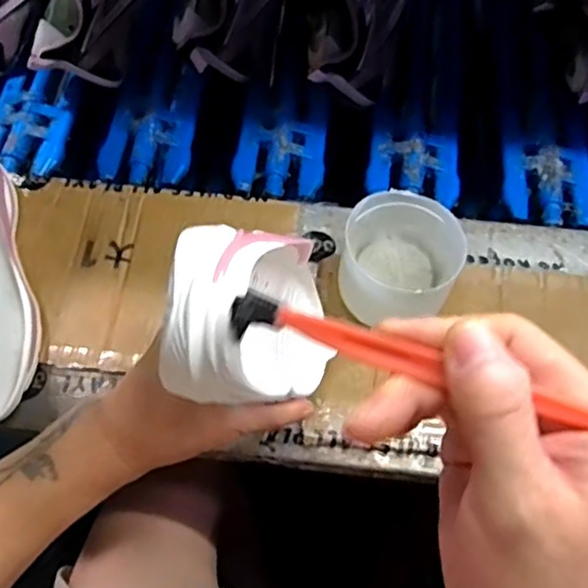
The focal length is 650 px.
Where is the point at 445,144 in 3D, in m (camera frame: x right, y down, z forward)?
(0.161, -0.159, 0.678)

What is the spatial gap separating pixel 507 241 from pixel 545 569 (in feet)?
1.42

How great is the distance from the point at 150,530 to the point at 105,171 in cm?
35.8

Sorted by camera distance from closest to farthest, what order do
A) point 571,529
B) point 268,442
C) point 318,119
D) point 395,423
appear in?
1. point 571,529
2. point 395,423
3. point 268,442
4. point 318,119

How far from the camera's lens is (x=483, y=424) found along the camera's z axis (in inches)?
8.08

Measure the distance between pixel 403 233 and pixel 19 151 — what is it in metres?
0.42

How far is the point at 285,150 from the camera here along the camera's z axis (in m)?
0.67

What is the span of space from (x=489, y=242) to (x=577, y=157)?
0.17 m

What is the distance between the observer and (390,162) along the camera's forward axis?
2.196ft

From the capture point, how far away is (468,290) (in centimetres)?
55.9

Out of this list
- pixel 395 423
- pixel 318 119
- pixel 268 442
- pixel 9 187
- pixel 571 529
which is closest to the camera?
pixel 571 529

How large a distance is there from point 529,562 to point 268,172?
51.2 centimetres

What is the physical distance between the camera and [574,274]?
22.37 inches

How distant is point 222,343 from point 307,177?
427mm

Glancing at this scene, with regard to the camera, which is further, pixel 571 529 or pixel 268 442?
pixel 268 442

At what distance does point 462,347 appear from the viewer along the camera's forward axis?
0.22 meters

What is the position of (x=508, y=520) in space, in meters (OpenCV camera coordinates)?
(0.065, 0.068, 0.198)

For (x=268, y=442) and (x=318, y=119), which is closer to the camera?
(x=268, y=442)

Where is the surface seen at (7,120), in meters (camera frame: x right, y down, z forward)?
(-0.309, -0.189, 0.700)

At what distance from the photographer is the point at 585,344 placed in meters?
0.55

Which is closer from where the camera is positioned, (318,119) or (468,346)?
(468,346)

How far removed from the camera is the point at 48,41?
0.68 m

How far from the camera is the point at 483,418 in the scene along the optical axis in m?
0.20
